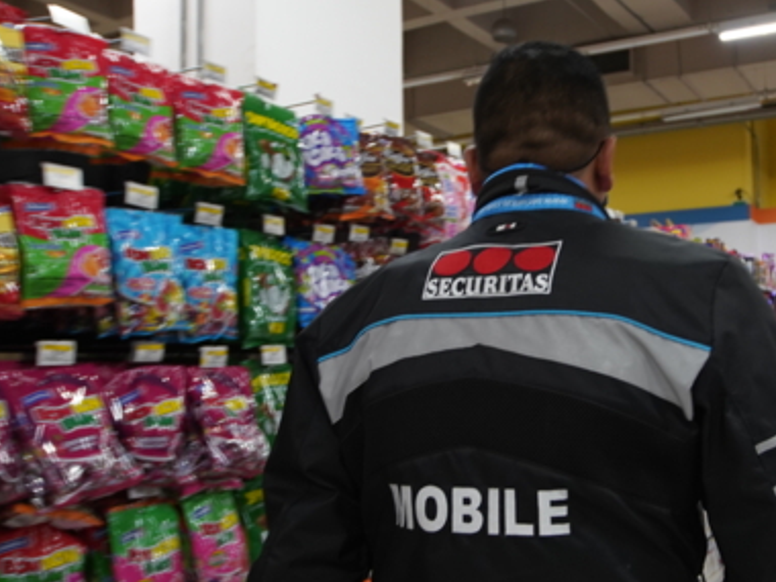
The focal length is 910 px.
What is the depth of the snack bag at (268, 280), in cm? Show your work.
Opposite edges: (260, 232), (262, 344)
Actual size ≈ 25.7 cm
Size in pixels = √((262 − 260)² + (344 − 232)²) = 112 px
Depth = focal length × actual size / size in pixels = 910 × 25.7 / 112 = 208.8 cm
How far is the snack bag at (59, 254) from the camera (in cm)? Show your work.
Opposite edges: (59, 189), (59, 306)
Actual size ≈ 20.9 cm
Size in pixels = 306 − 189 = 117 px
Depth = focal length × actual size / size in pixels = 910 × 20.9 / 117 = 162.6 cm
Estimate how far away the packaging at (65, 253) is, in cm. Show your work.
Opposite edges: (55, 188), (55, 307)
Actual size ≈ 21.1 cm
Size in pixels = 307 − 188 = 119 px
Depth = focal length × actual size / size in pixels = 910 × 21.1 / 119 = 161.4 cm
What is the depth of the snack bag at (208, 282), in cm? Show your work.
Opposite edges: (208, 225), (207, 341)
Actual size ≈ 24.4 cm
Size in pixels = √((208 − 207)² + (341 − 225)²) = 116 px
Depth = focal length × actual size / size in pixels = 910 × 24.4 / 116 = 191.4 cm
